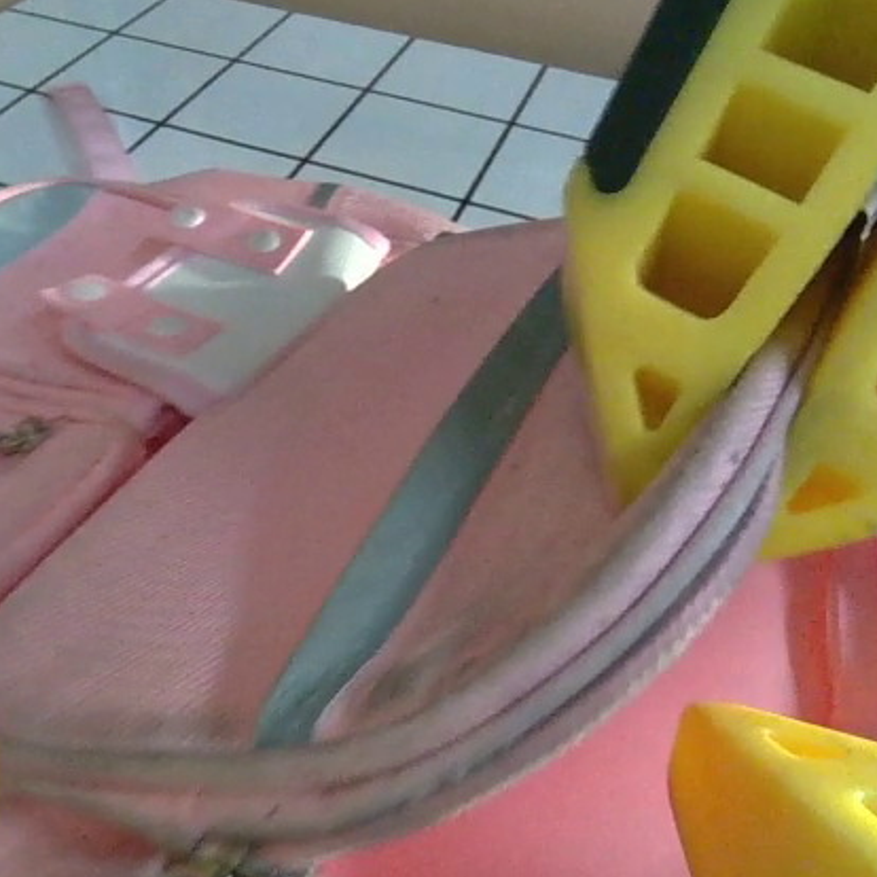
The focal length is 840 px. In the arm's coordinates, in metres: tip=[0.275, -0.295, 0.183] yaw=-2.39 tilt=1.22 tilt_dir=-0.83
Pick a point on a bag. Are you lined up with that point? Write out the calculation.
Bag: pixel (361, 748)
Where the gripper would land if it went straight down: (330, 746)
Gap right in the image: about 0.002 m
Gap up in the image: about -0.005 m
Image right, in the arm's axes = (cos(yaw), sin(yaw)) = (cos(-2.39), sin(-2.39)) = (-0.731, -0.683)
Image up, in the arm's axes = (-sin(yaw), cos(yaw)) = (0.683, -0.731)
Move = gap right * image right + gap up * image up = 0.002 * (-0.731, -0.683) + (-0.005) * (0.683, -0.731) = (-0.005, 0.002) m
Goal = tip + move = (0.275, -0.295) + (-0.005, 0.002) = (0.270, -0.293) m
Distance to move = sqrt((-0.005)^2 + 0.002^2) = 0.005 m
Lined up (within 0.02 m)? 0.005 < 0.02, so yes
